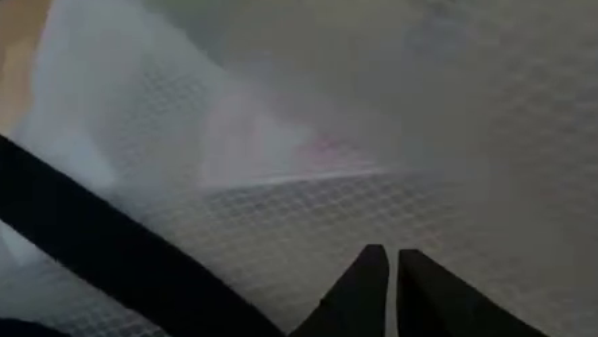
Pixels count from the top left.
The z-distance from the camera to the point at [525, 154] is 0.119 metres.
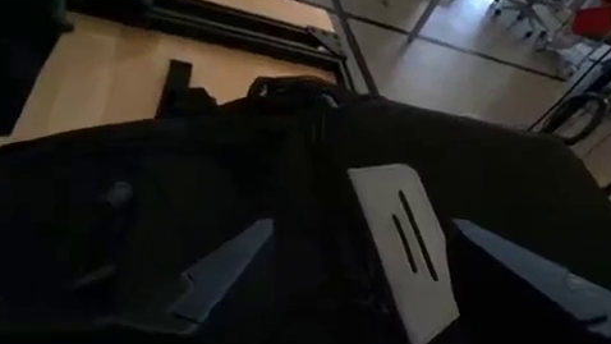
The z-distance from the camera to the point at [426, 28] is 2.996 metres.
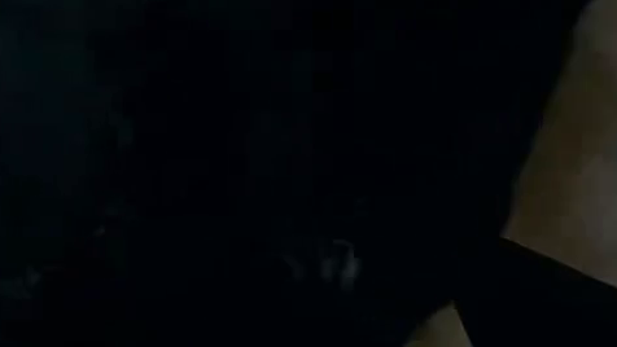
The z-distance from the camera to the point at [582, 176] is 0.131 metres.
